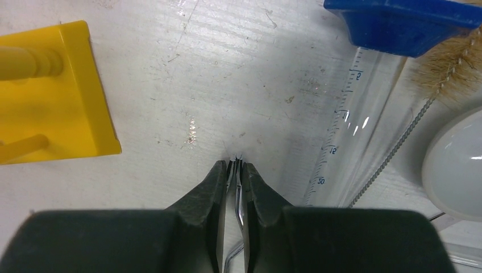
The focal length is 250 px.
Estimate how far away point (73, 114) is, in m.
0.14
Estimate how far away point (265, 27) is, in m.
0.13
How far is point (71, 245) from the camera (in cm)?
3.0
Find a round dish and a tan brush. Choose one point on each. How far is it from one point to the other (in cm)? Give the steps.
Round dish: pixel (455, 165), depth ≈ 12.6 cm
Tan brush: pixel (449, 68), depth ≈ 11.8 cm
Gap across the image ≈ 4.9 cm
Depth gap = 12.6 - 11.8 = 0.8 cm
Total distance = √(gap across the image² + depth gap²) = √(4.9² + 0.8²) = 5.0 cm
